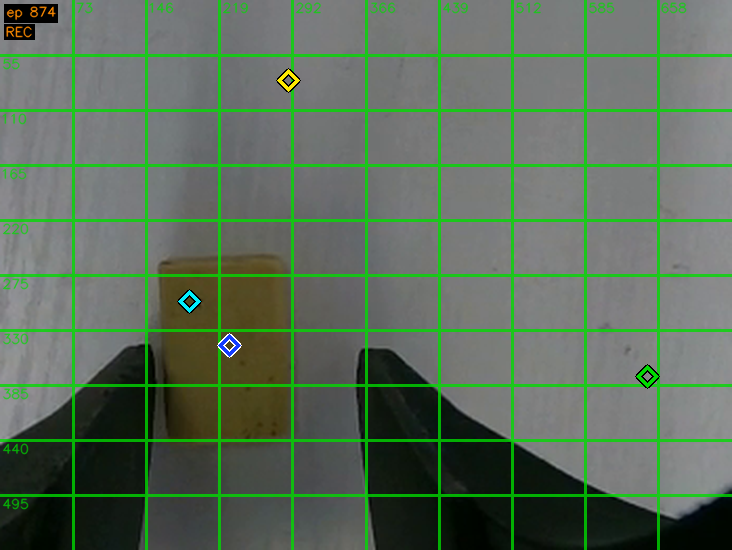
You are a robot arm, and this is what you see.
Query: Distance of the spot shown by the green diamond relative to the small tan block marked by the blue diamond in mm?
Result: 84 millimeters
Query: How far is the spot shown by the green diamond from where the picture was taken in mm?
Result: Approximately 170 millimeters.
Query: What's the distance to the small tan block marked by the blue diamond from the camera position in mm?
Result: It's 142 millimeters away.
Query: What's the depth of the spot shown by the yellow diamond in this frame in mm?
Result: The camera is 150 millimeters from the spot shown by the yellow diamond.
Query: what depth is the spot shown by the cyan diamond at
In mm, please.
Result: 139 millimeters.
